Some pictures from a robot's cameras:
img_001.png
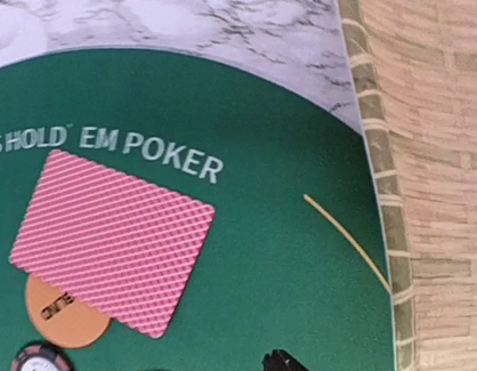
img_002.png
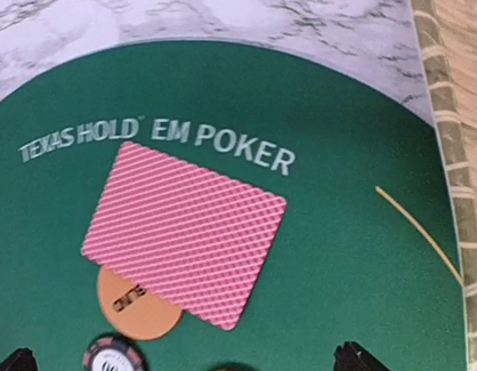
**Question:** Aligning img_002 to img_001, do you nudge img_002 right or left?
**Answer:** left

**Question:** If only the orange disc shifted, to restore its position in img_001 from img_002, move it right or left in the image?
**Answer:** left

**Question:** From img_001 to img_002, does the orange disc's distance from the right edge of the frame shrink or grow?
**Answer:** shrink

